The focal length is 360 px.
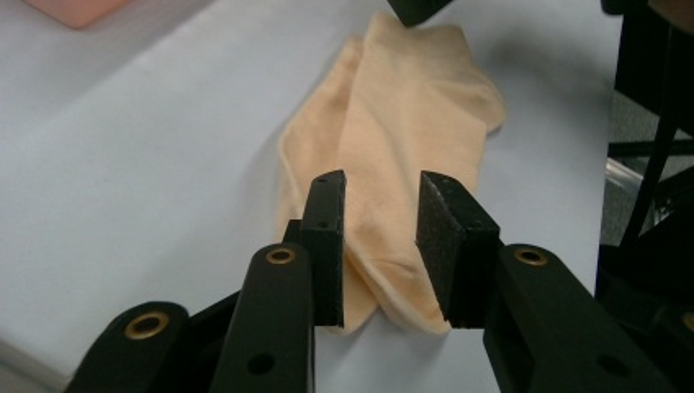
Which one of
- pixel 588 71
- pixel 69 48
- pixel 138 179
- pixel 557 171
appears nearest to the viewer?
pixel 138 179

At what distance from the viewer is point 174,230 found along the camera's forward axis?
14.2 centimetres

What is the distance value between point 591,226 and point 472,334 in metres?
0.102

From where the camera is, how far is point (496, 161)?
20.1 cm

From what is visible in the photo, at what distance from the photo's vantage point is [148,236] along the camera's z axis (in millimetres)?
138

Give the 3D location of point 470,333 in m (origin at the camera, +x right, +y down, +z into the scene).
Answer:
(0.053, 0.058, 0.149)

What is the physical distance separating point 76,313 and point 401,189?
130mm

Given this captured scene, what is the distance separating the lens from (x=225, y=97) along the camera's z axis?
0.178 m

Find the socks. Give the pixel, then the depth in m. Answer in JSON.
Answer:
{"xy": [410, 107], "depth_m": 0.192}

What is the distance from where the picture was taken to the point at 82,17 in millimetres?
170

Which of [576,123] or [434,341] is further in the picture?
[576,123]

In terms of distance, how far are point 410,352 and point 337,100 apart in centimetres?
12.4

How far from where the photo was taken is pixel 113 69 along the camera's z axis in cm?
17.1

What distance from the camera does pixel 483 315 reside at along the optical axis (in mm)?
77

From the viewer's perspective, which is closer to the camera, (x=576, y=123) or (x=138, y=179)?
(x=138, y=179)

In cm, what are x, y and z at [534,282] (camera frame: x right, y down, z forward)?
(3.4, 1.6, 6.4)

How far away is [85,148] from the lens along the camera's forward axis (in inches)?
5.88
